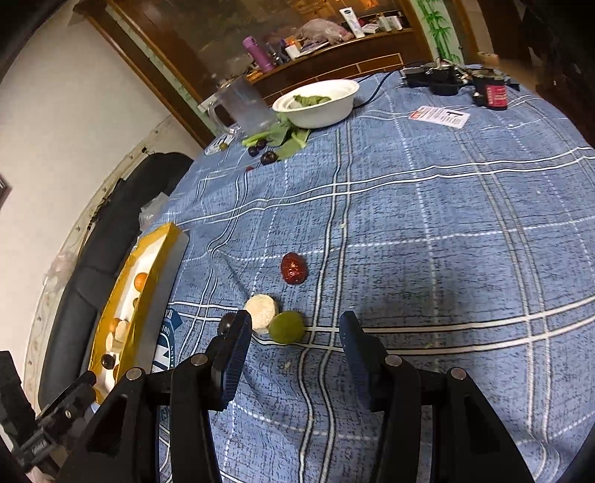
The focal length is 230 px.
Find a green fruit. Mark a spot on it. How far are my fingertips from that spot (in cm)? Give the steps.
Where the fingertips would meet: at (295, 318), depth ≈ 12.9 cm
Green fruit: at (286, 327), depth ≈ 15.4 cm
Ahead = object depth - fingertip depth = 15.4 - 12.9 = 2.5 cm
Right of the fingertips ≈ -0.6 cm
Down from the fingertips ≈ 1.3 cm
Straight-line distance = √(ahead² + right² + down²) = √(2.5² + (-0.6)² + 1.3²) = 2.9 cm
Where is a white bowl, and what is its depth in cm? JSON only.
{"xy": [323, 114], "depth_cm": 29.6}
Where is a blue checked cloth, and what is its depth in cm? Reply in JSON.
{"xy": [457, 240], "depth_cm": 13.7}
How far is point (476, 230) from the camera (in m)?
0.132
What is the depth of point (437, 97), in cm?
25.2
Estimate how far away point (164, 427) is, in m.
0.160
